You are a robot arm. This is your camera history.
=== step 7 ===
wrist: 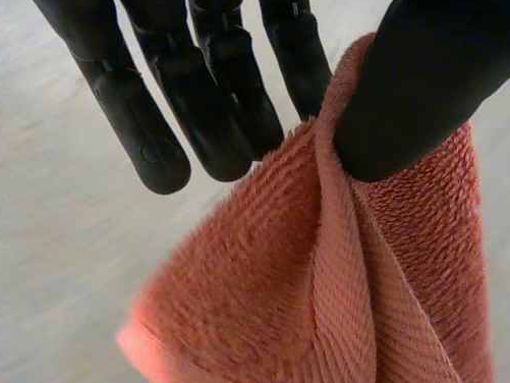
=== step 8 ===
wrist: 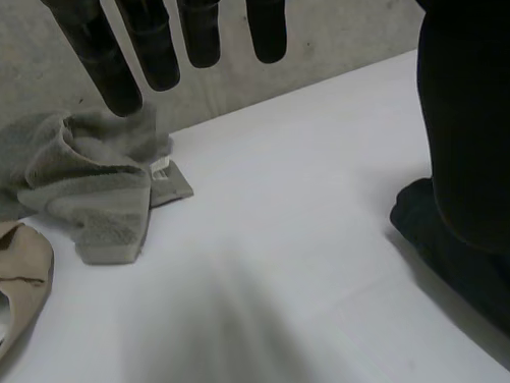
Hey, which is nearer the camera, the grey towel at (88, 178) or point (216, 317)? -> point (216, 317)
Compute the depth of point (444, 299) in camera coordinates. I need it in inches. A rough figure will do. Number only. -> 10
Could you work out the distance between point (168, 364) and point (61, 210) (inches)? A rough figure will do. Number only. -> 9
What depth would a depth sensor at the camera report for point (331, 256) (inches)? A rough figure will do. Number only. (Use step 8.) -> 12
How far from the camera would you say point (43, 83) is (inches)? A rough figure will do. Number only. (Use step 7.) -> 24
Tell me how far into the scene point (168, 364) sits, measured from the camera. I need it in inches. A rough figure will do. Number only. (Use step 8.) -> 10
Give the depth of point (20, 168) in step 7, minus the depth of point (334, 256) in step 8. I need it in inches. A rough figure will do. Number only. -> 11
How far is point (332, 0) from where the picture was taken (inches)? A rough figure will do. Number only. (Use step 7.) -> 27
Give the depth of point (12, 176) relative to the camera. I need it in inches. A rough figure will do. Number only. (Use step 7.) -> 23
